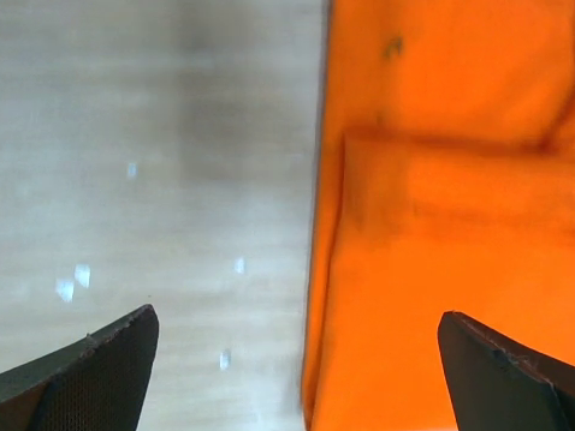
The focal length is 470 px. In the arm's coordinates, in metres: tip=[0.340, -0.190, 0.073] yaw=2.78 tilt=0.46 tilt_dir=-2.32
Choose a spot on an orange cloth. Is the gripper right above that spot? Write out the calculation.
Orange cloth: pixel (508, 184)
Spot straight below the gripper: (276, 238)
Offset right in the picture ≈ 0.099 m
Offset up in the picture ≈ 0.024 m
Picture right, in the arm's axes = (cos(yaw), sin(yaw)) = (cos(2.78), sin(2.78)) = (-0.935, 0.354)
Picture up, in the arm's axes = (-sin(yaw), cos(yaw)) = (-0.354, -0.935)
Move = offset right × picture right + offset up × picture up = 0.099 × (-0.935, 0.354) + 0.024 × (-0.354, -0.935) = (-0.101, 0.013) m
Goal = tip + move = (0.340, -0.190) + (-0.101, 0.013) = (0.239, -0.177) m
Distance to move = √((-0.101)² + 0.013²) = 0.102 m
Lined up (within 0.02 m)? 0.102 ≥ 0.02, so no
